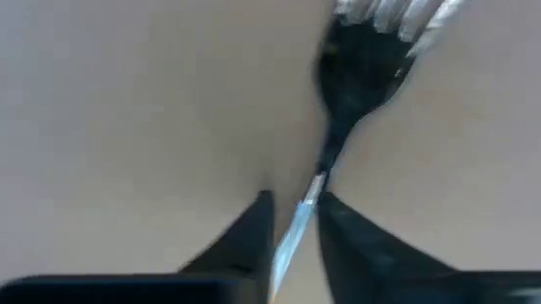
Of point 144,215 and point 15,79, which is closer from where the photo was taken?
point 15,79

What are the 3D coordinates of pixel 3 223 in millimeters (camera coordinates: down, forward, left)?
(29, 128, 108)

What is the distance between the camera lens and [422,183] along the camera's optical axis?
0.350 ft

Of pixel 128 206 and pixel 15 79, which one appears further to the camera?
pixel 128 206

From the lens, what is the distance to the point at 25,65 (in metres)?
0.091

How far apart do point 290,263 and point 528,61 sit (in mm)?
105

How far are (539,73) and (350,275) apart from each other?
0.075 metres

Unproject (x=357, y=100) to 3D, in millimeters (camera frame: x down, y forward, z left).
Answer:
(-14, 88, -24)

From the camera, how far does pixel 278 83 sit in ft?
0.295

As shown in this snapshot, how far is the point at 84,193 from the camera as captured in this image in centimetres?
11.7

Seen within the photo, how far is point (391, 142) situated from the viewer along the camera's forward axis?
9.9 cm

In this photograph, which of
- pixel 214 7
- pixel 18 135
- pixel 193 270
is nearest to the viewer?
pixel 193 270

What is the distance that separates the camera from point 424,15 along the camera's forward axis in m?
0.078

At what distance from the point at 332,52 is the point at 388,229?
7.2cm

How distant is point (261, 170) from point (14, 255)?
4.76 inches

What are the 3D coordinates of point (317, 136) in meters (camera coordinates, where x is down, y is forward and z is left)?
(-0.005, 0.099, -0.015)

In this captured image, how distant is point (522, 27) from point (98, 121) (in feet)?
0.397

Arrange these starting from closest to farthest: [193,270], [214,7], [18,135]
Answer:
[193,270], [214,7], [18,135]

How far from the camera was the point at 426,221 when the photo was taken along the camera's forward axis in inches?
4.58

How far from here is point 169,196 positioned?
0.115 meters

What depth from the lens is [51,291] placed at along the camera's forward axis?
32 millimetres

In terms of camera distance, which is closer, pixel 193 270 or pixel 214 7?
pixel 193 270

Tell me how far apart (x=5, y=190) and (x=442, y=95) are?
6.04 inches
